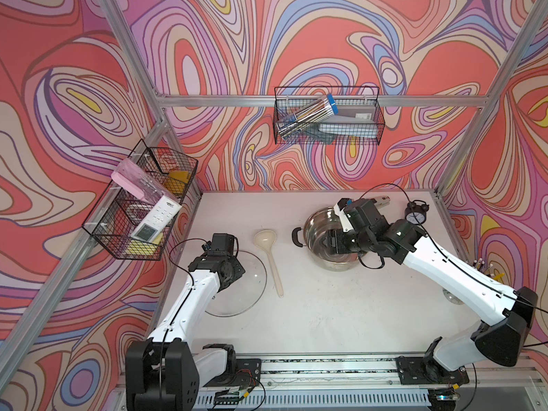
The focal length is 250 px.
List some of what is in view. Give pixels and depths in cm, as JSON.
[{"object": "beige plastic ladle", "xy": [278, 283], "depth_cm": 92.2}]
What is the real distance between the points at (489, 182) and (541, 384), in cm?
63.9
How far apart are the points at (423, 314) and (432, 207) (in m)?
0.53
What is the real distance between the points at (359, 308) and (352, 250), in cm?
33.8
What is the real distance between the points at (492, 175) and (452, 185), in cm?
27.2
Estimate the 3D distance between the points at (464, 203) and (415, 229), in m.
0.72
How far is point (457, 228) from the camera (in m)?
1.14
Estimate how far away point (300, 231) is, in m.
0.94
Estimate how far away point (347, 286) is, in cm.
91.8
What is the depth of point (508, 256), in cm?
83.3
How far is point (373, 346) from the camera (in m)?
0.80
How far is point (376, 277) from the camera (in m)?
0.95
